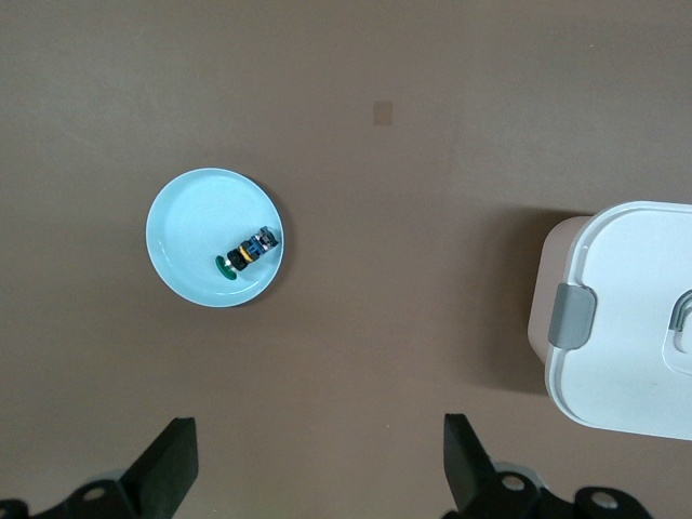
Q1. distance from the box at <627, 323> to the spot at pixel <205, 108> (millimetres)?
A1. Approx. 543 millimeters.

Q2. Depth reading at the spot at pixel <205, 108> (millimetres)?
A2. Approx. 541 millimeters.

Q3. From where the camera stands, is the box at <627, 323> or the spot at pixel <271, 307> closer?
A3. The box at <627, 323>.

Q4. the depth at the spot at pixel <496, 317> (millimetres)?
A4. Approx. 571 millimeters.

Q5. For this image, determine the depth of the spot at pixel <465, 67>. Answer in millimetres.
A5. Approx. 517 millimeters.

Q6. Give me the depth of the spot at pixel <416, 198>. Answer in millimetres.
A6. Approx. 548 millimeters.

Q7. Give me the range from the camera to the spot at pixel <242, 252>. Answer in millimetres.
A7. Approx. 532 millimeters.

Q8. I'm wondering how far the spot at pixel <271, 307> is from the spot at pixel <465, 67>. Answer in millimetres.
A8. Approx. 401 millimeters.

